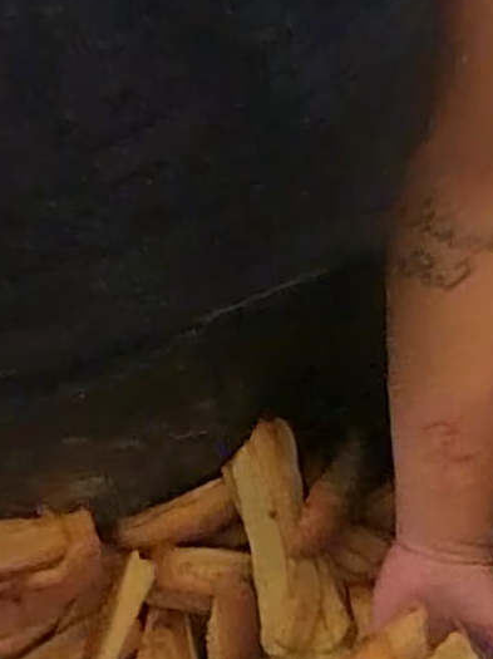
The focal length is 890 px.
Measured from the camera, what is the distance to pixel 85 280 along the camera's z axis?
1.143 feet

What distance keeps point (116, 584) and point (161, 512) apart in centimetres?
6.0

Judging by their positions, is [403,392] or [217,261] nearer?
[217,261]

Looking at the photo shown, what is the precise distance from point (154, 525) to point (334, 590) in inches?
5.45

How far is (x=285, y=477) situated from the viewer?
560mm

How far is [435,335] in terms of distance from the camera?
0.385 m

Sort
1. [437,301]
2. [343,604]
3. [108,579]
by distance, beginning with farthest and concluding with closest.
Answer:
[108,579] → [343,604] → [437,301]

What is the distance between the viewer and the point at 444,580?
16.75 inches

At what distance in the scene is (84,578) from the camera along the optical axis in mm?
600

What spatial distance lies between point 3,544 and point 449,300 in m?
0.278

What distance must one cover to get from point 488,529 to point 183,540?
24.4 cm

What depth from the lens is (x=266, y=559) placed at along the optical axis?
55.6 centimetres

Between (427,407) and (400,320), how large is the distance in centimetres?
4.1

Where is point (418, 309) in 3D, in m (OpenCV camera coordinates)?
(0.075, -0.008, 0.387)

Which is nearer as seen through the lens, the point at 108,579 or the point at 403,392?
the point at 403,392

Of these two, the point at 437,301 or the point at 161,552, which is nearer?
the point at 437,301

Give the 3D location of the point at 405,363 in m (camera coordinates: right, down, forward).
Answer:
(0.073, 0.016, 0.404)

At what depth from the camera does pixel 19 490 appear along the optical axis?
19.50 inches

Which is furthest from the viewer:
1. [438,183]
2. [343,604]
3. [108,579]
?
[108,579]

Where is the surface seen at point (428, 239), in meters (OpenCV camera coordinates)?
(0.074, -0.036, 0.365)

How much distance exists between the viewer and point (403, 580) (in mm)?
437

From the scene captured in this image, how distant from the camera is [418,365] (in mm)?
396

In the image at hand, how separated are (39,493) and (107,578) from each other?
115 mm
